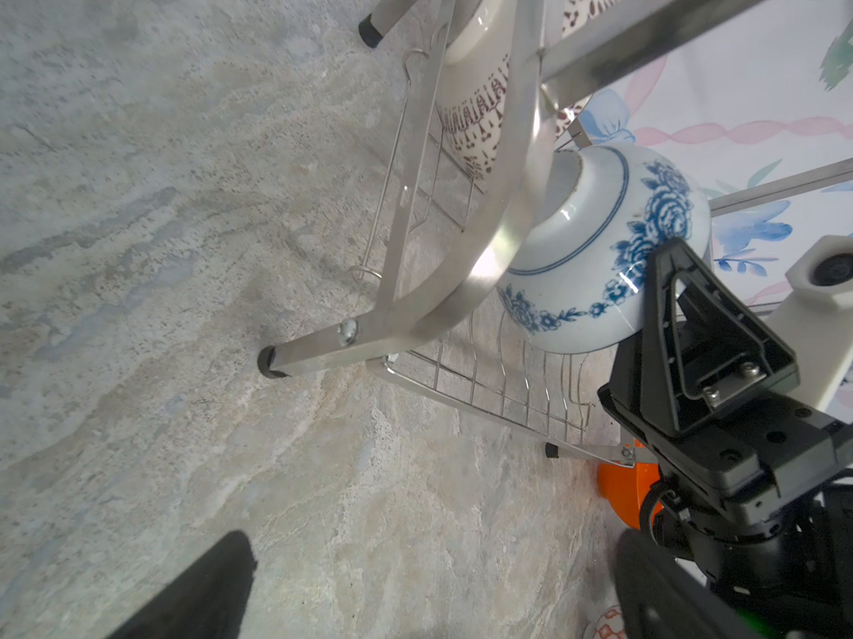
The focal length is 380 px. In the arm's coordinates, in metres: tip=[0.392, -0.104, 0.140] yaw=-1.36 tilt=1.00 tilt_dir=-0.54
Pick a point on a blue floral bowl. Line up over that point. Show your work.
Blue floral bowl: pixel (592, 245)
Spot straight below the gripper: (244, 484)
Gap right in the image ≈ 0.086 m
Gap up in the image ≈ 0.098 m
Image right, in the arm's axes = (cos(yaw), sin(yaw)) = (cos(-1.36), sin(-1.36)) = (0.209, -0.978)
Image up, in the arm's axes = (-sin(yaw), cos(yaw)) = (0.978, 0.209)
Move = gap right × image right + gap up × image up = 0.086 × (0.209, -0.978) + 0.098 × (0.978, 0.209) = (0.114, -0.064) m
Target = tip + move = (0.392, -0.104) + (0.114, -0.064) = (0.506, -0.168) m
Distance to move = √(0.114² + (-0.064)²) = 0.131 m
Already lined up (within 0.02 m)? 0.131 ≥ 0.02, so no
